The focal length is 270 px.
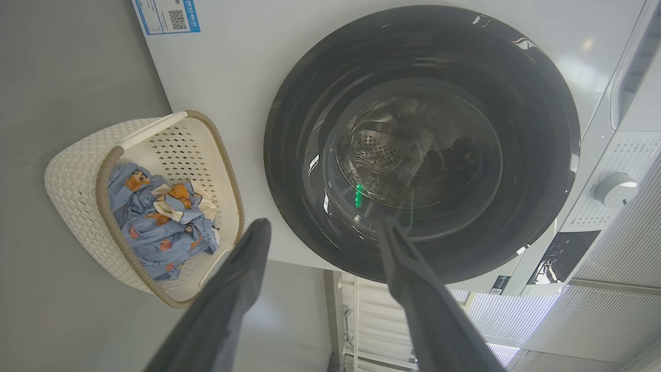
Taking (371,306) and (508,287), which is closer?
(508,287)

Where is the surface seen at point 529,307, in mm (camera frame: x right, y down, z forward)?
(1272, 775, 1718)

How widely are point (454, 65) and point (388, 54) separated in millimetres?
82

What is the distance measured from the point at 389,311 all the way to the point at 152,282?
1.811 metres

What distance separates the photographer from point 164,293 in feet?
1.237

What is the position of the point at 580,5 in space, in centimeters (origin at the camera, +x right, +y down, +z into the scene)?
(27.0, -19.4, 27.0)

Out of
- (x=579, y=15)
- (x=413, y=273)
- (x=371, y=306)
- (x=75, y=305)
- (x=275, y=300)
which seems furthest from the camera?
(x=371, y=306)

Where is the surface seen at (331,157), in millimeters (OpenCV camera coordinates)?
(2, -51, 493)

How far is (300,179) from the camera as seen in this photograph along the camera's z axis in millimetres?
471

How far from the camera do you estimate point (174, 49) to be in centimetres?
41.2

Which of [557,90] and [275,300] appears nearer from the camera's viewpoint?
[557,90]

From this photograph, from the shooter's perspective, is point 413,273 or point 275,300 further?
point 275,300

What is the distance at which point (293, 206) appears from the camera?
50.3 cm

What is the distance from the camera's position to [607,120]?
335mm

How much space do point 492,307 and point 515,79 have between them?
77.14 inches

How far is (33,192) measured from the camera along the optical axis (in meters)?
0.316

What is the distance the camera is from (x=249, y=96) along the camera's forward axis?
43.1cm

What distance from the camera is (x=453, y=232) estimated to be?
48.4 centimetres

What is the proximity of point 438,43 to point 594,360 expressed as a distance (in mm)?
2702

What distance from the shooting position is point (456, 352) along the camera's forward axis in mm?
63

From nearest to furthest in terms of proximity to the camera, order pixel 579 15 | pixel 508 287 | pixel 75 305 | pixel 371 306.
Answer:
pixel 579 15 < pixel 75 305 < pixel 508 287 < pixel 371 306

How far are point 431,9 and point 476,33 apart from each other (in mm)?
57

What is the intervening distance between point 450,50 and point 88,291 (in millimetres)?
593
